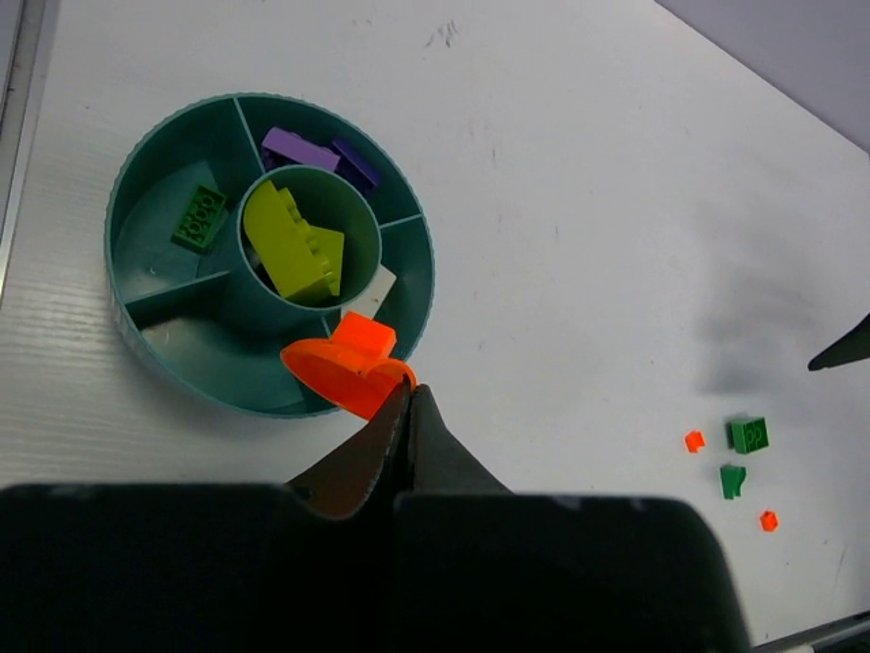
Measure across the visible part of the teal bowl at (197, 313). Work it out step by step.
Actual span ≈ 15.9 cm
Edges: (269, 95), (269, 415)
Span in the image = 415 − 95 = 320 px
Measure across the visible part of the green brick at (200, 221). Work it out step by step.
Actual span ≈ 3.5 cm
Edges: (187, 248), (216, 192)
Span in the image = √((216 − 187)² + (248 − 192)²) = 63 px
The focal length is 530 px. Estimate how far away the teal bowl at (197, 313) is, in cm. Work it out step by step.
Distance = focal length × actual span / span in the image = 530 × 15.9 / 320 = 26.3 cm
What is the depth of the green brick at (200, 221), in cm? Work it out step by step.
Distance = focal length × actual span / span in the image = 530 × 3.5 / 63 = 29.4 cm
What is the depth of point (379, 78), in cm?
38.9
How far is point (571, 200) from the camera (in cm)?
48.0
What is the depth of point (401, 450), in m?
0.100
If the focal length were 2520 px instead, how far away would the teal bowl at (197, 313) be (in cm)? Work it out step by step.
Distance = focal length × actual span / span in the image = 2520 × 15.9 / 320 = 125.2 cm
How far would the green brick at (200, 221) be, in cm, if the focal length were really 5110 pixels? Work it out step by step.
Distance = focal length × actual span / span in the image = 5110 × 3.5 / 63 = 283.9 cm
